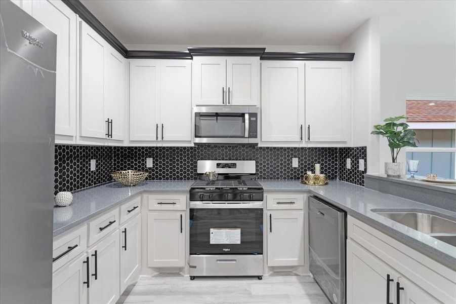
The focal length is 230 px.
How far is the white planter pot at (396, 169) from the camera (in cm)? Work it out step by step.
Endpoints: (384, 169), (405, 169)
Actual span ≈ 18.8 cm
Apparent span = 405 - 384 = 21 px
Distance = focal length · actual span / apparent span = 230 · 18.8 / 21 = 205.9 cm
